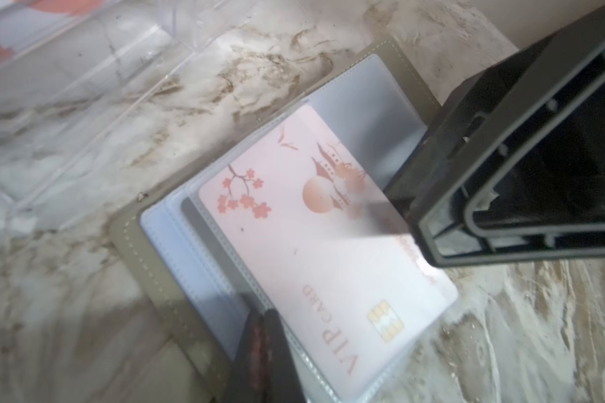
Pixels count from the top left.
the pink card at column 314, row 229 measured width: 5.5 centimeters
